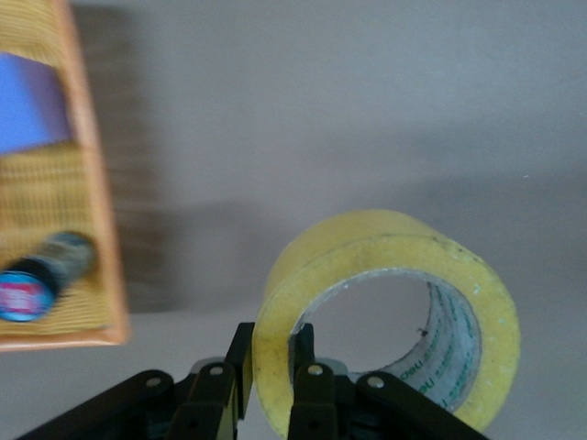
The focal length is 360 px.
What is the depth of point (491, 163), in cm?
37.4
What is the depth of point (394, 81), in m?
0.340
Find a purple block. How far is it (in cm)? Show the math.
Pixel: (33, 114)
Opposite edges: (35, 61), (35, 146)
Size in pixels = 146 − 61 = 85 px
Actual size ≈ 6.4 cm
Distance = focal length × actual size / size in pixels = 360 × 6.4 / 85 = 27.1 cm
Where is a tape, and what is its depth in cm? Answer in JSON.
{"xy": [463, 364], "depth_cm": 15.0}
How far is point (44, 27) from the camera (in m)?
0.263
